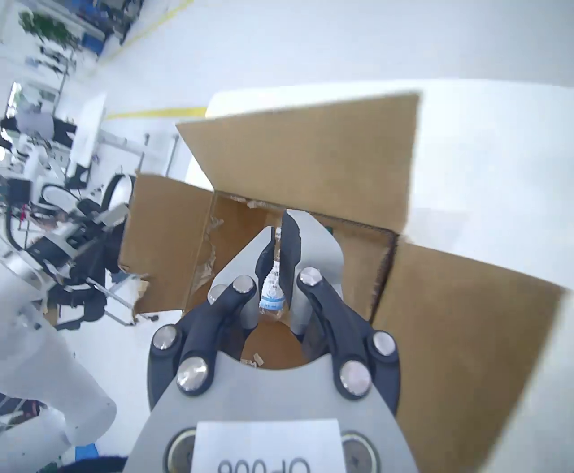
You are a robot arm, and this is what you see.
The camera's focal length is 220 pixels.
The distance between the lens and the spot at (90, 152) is 150.2 cm.
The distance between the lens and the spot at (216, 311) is 7.6 cm.
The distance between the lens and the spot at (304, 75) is 125.6 cm.
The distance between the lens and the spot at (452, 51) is 81.9 cm.
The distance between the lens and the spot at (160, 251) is 33.8 cm.
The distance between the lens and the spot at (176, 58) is 226.5 cm.
